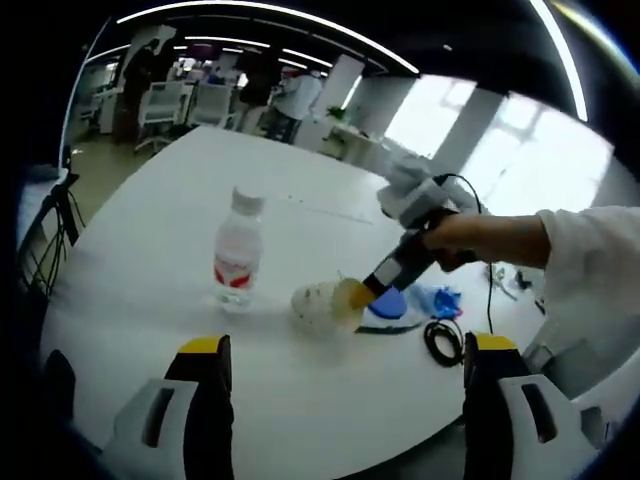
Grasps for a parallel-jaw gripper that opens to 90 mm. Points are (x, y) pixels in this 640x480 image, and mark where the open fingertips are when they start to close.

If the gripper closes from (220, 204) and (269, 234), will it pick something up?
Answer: Yes

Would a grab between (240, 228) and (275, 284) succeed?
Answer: No

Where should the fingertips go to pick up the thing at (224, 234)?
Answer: [[216, 218], [269, 228]]

